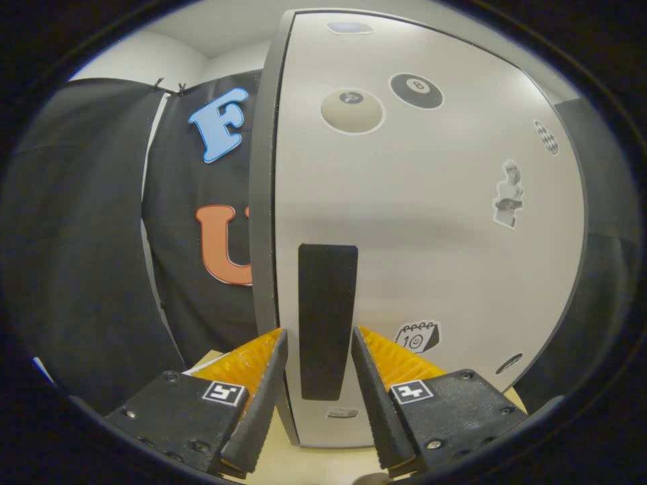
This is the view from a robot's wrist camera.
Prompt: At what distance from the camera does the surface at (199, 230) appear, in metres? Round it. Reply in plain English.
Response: The camera is separated from the surface at (199, 230) by 0.77 metres.

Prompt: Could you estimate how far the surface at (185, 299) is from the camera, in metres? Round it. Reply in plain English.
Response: In camera coordinates, the surface at (185, 299) has a depth of 0.78 metres.

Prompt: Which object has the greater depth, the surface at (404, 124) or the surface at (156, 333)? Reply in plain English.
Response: Of the surface at (404, 124) and the surface at (156, 333), the one with the larger depth is the surface at (156, 333).

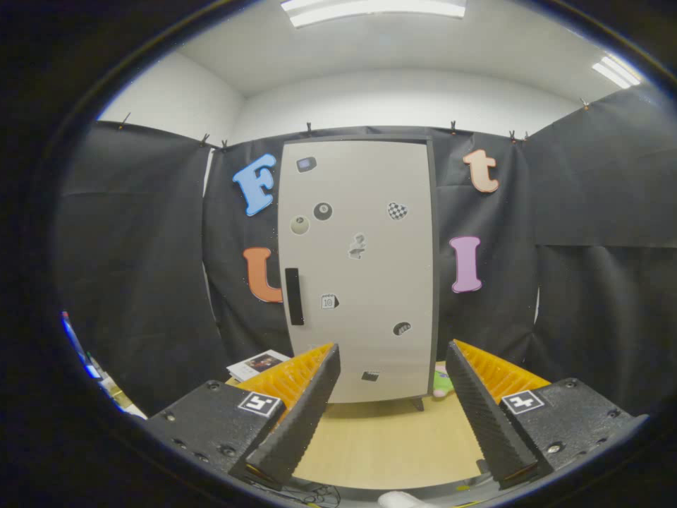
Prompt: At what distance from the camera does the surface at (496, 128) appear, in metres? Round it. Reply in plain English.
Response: The camera is separated from the surface at (496, 128) by 0.88 metres.

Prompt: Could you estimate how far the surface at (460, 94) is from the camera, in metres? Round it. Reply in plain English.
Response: In camera coordinates, the surface at (460, 94) has a depth of 0.95 metres.

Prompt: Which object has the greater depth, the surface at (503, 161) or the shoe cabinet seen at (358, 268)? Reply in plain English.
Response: Of the surface at (503, 161) and the shoe cabinet seen at (358, 268), the one with the larger depth is the surface at (503, 161).

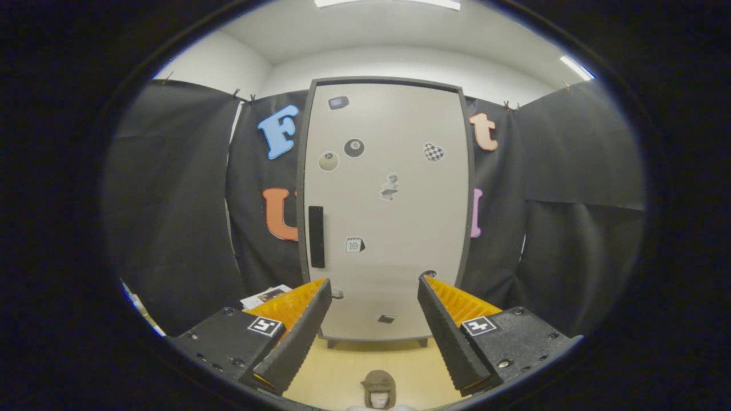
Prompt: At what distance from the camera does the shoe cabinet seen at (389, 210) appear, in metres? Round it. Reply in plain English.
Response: The camera is separated from the shoe cabinet seen at (389, 210) by 0.39 metres.

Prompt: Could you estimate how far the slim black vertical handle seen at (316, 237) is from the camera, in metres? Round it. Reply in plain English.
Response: In camera coordinates, the slim black vertical handle seen at (316, 237) has a depth of 0.39 metres.

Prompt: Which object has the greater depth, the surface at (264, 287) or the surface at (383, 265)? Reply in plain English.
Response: Of the surface at (264, 287) and the surface at (383, 265), the one with the larger depth is the surface at (264, 287).

